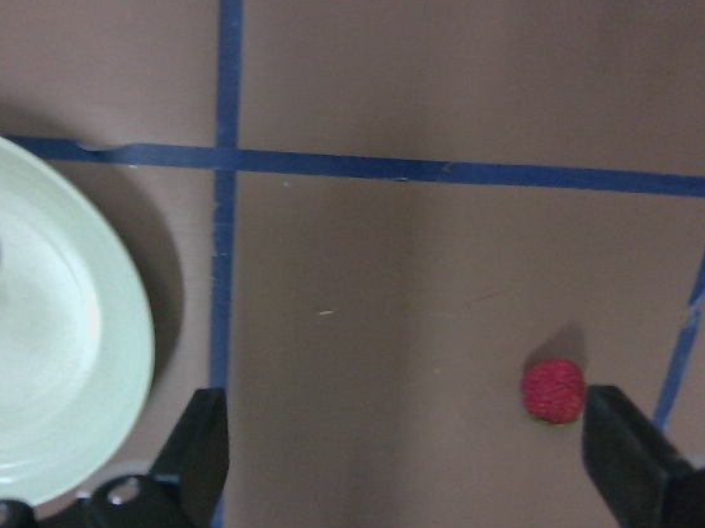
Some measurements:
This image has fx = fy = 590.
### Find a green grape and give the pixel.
not in frame

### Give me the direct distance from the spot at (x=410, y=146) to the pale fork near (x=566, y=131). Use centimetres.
not in the image

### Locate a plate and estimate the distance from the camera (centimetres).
(x=59, y=385), 29.2 centimetres

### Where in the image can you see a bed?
not found

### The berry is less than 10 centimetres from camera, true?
no

